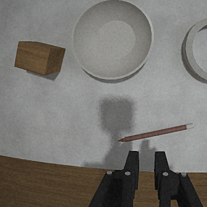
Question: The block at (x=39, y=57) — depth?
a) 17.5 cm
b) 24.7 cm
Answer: b

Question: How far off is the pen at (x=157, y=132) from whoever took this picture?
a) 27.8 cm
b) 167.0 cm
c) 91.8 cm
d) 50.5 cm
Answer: a

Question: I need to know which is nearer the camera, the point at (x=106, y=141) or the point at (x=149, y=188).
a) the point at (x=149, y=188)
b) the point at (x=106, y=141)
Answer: b

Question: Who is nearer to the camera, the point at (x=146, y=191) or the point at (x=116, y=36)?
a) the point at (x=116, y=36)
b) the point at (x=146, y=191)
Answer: a

